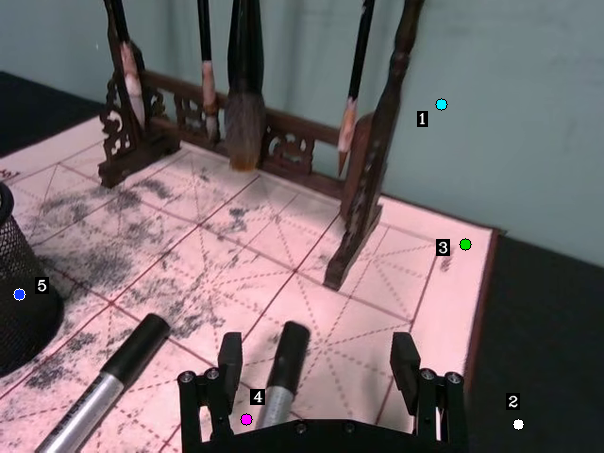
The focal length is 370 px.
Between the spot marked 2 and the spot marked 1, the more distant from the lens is the spot marked 1.
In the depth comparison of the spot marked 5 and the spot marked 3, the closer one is the spot marked 5.
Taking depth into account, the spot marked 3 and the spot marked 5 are 344 mm apart.
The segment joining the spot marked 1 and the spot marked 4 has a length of 302 mm.
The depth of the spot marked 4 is 218 mm.
